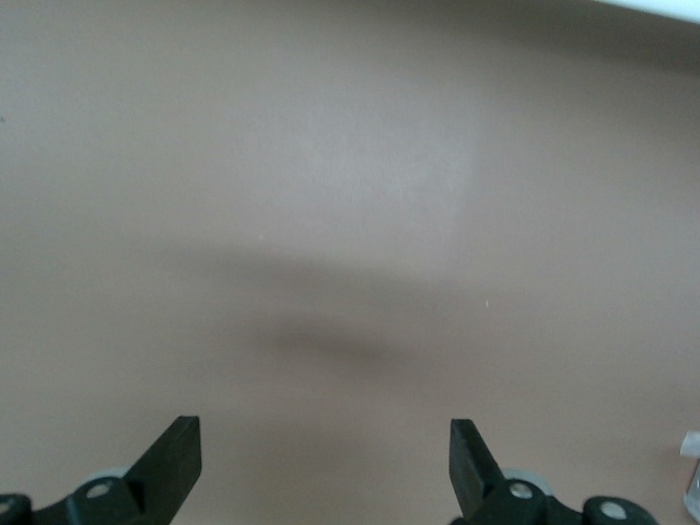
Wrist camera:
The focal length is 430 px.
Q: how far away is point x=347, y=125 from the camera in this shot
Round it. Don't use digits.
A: Forty-seven centimetres
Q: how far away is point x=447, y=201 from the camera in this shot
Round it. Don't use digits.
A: Forty-eight centimetres
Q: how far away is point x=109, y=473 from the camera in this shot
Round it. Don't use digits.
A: Fifty-two centimetres
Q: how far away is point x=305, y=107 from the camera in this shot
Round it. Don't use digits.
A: Forty-six centimetres
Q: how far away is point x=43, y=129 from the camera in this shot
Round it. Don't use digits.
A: Forty-six centimetres
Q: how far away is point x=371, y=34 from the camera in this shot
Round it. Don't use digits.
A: Forty-five centimetres
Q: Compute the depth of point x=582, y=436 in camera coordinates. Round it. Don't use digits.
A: Fifty-two centimetres
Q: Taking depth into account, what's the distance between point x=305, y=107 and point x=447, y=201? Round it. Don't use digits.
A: Nineteen centimetres
